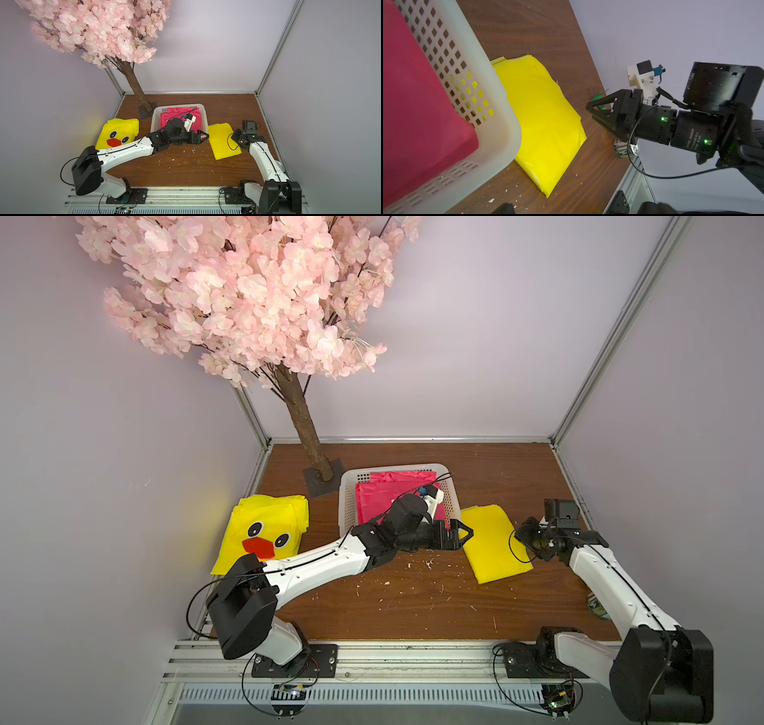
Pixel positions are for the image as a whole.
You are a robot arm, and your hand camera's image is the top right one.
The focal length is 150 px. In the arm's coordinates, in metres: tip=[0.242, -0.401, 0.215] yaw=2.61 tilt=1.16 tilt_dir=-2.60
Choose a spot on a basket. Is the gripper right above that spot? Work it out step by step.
Basket: at (499, 106)
Spot straight below the gripper: (482, 200)
Gap right in the picture ≈ -0.039 m (measured in the arm's xy plane; from this camera angle, the point appears right of the landing spot)
Gap up in the picture ≈ 0.082 m
Picture right, in the arm's axes = (cos(yaw), sin(yaw)) = (cos(2.61), sin(2.61)) = (-0.862, 0.507)
Picture up, in the arm's axes = (-sin(yaw), cos(yaw)) = (-0.507, -0.862)
Move = gap right × picture right + gap up × picture up = -0.039 × (-0.862, 0.507) + 0.082 × (-0.507, -0.862) = (-0.008, -0.090) m
Target = tip + move = (0.242, -0.401) + (-0.008, -0.090) = (0.234, -0.491) m
Distance to move = √((-0.008)² + (-0.090)²) = 0.090 m
Lined up (within 0.02 m)? 0.090 ≥ 0.02, so no
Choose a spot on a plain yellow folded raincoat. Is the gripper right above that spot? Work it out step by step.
Plain yellow folded raincoat: at (540, 119)
Spot straight below the gripper: (482, 200)
Gap right in the picture ≈ 0.064 m
Gap up in the picture ≈ 0.136 m
Picture right, in the arm's axes = (cos(yaw), sin(yaw)) = (cos(2.61), sin(2.61)) = (-0.862, 0.507)
Picture up, in the arm's axes = (-sin(yaw), cos(yaw)) = (-0.507, -0.862)
Move = gap right × picture right + gap up × picture up = 0.064 × (-0.862, 0.507) + 0.136 × (-0.507, -0.862) = (-0.124, -0.085) m
Target = tip + move = (0.242, -0.401) + (-0.124, -0.085) = (0.118, -0.486) m
Distance to move = √((-0.124)² + (-0.085)²) = 0.150 m
Lined up (within 0.02 m)? 0.150 ≥ 0.02, so no
